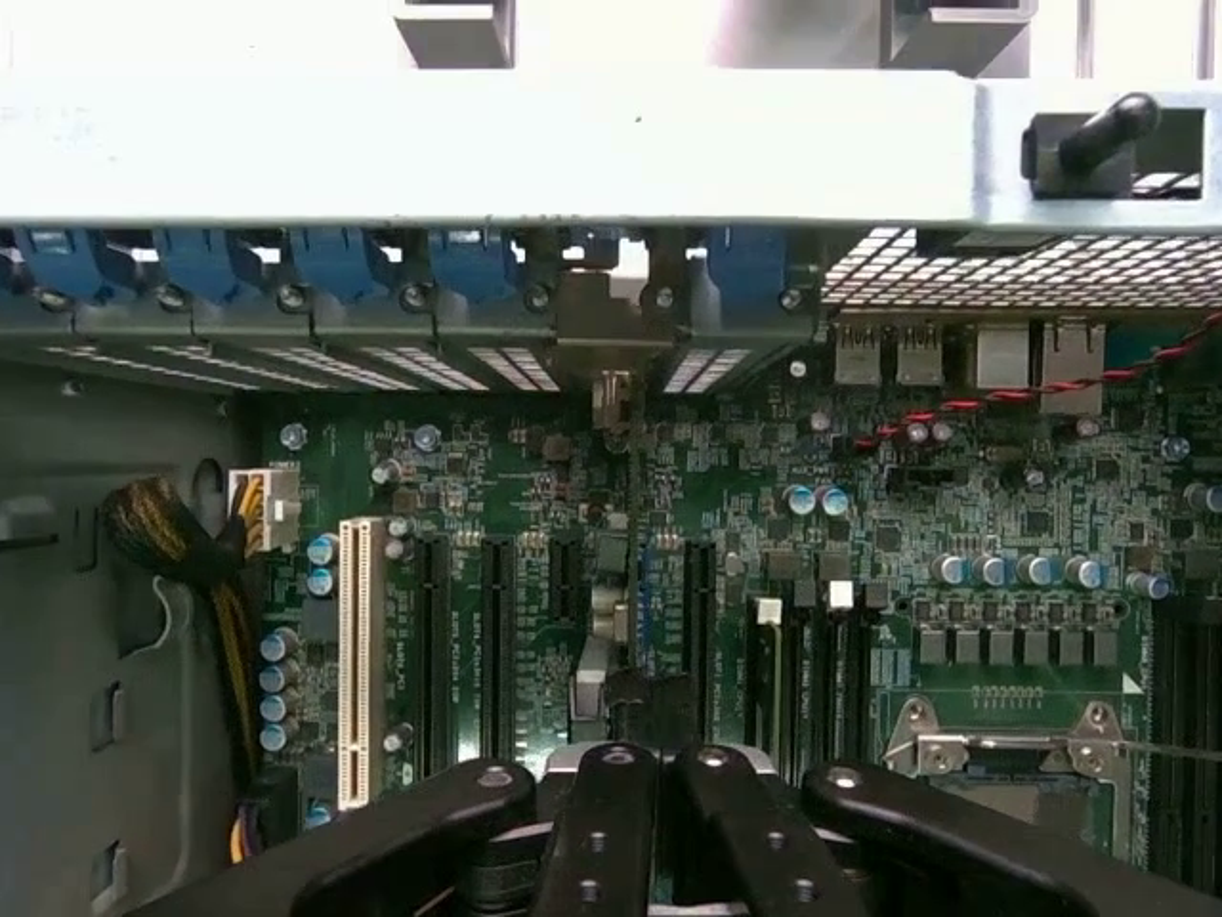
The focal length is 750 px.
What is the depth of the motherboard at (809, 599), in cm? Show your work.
Real size ≈ 28.2 cm
Edges: (267, 573), (1177, 617)
Size in pixels = √((1177 - 267)² + (617 - 573)²) = 911 px
Depth = focal length × real size / size in pixels = 750 × 28.2 / 911 = 23.2 cm
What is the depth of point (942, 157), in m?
0.082
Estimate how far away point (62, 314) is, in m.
0.126
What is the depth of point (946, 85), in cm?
8.2
